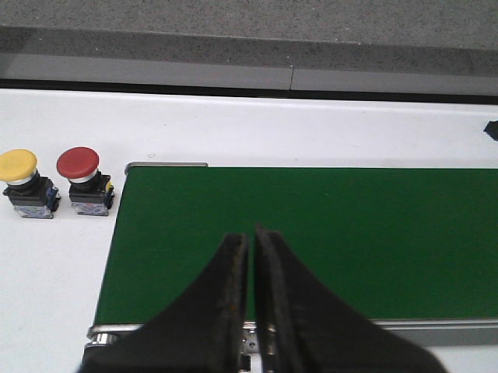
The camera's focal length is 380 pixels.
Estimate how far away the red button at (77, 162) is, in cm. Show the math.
Real span ≈ 3.7 cm
Edges: (57, 162), (98, 162)
Span in pixels = 98 − 57 = 41 px
Depth = focal length × real span / span in pixels = 380 × 3.7 / 41 = 34.3 cm
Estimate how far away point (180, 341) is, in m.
0.061
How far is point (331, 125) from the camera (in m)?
0.520
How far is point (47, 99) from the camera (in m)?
0.522
